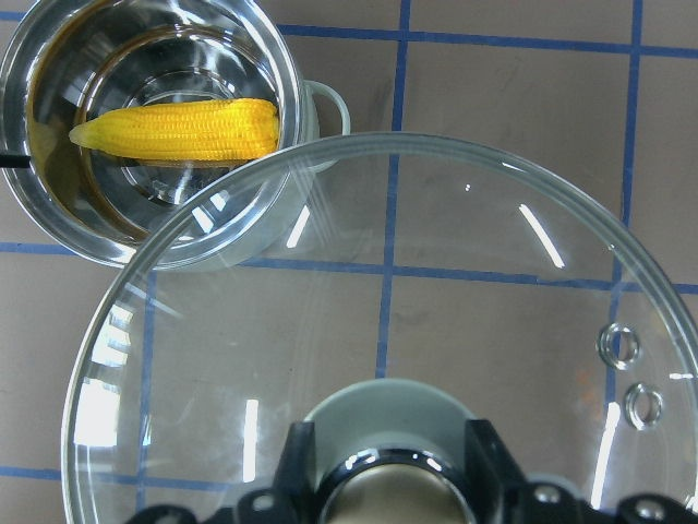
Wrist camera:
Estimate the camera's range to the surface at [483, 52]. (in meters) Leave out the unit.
0.507
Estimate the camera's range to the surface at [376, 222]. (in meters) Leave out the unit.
0.492
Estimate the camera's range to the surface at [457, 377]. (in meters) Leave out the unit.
0.515
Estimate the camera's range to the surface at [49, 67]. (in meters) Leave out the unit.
0.405
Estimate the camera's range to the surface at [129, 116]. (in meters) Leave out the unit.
0.426
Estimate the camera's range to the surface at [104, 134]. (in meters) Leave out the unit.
0.428
